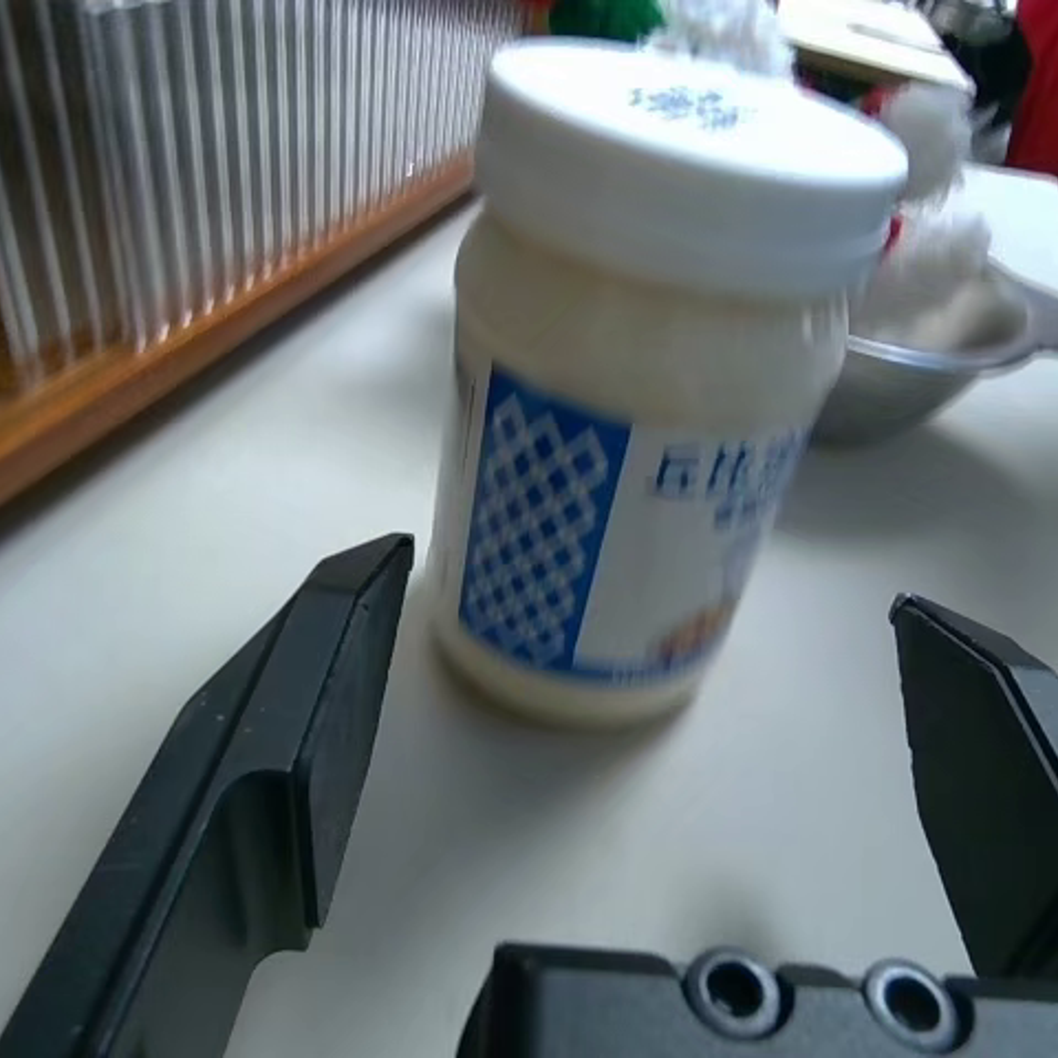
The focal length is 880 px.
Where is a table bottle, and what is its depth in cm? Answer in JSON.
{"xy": [653, 397], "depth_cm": 11.7}
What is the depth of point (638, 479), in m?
0.125
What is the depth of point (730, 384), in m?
0.118
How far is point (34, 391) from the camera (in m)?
0.173
